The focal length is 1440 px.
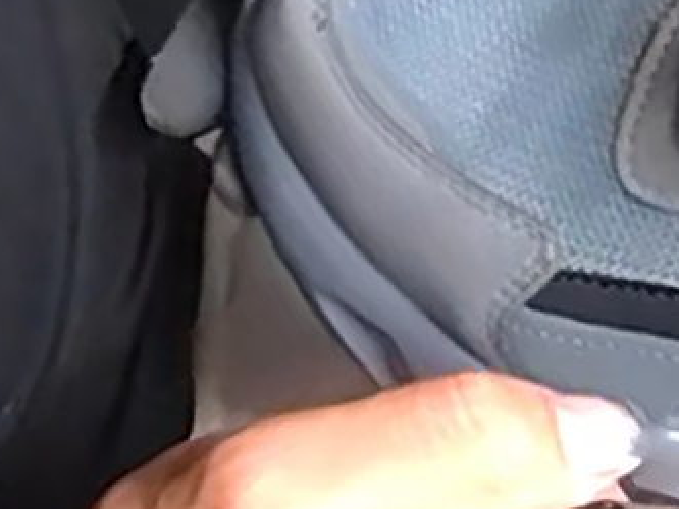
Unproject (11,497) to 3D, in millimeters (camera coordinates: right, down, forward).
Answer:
(-77, 57, 341)

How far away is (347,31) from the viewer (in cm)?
28.0

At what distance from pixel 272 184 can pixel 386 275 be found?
0.034m

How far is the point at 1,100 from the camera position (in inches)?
11.75

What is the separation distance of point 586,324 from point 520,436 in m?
0.061

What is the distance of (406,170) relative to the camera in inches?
10.75

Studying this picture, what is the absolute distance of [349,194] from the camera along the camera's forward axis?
28.8 cm

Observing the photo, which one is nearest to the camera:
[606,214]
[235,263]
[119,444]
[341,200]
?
[606,214]

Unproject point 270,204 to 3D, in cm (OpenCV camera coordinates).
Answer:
(-1.5, -1.1, 30.6)

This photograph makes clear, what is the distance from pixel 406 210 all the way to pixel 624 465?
0.262 feet

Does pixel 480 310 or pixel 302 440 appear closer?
pixel 302 440

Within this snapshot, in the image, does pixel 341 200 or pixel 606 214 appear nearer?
pixel 606 214

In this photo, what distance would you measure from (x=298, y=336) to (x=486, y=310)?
0.140 metres

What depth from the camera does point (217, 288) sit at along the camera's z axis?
1.368ft

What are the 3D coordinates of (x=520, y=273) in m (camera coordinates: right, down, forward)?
(0.033, 0.004, 0.262)

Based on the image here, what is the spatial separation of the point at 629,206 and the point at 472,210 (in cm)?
3.0

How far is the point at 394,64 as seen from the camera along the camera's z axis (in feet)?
0.907

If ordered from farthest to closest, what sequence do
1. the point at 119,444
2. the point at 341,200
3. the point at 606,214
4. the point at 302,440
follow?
the point at 119,444, the point at 341,200, the point at 606,214, the point at 302,440

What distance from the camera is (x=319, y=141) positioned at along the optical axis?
290 millimetres

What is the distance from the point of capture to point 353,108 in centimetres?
27.8

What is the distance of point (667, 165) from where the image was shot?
249 mm

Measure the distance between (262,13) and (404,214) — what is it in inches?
2.09

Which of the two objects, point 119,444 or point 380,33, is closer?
point 380,33
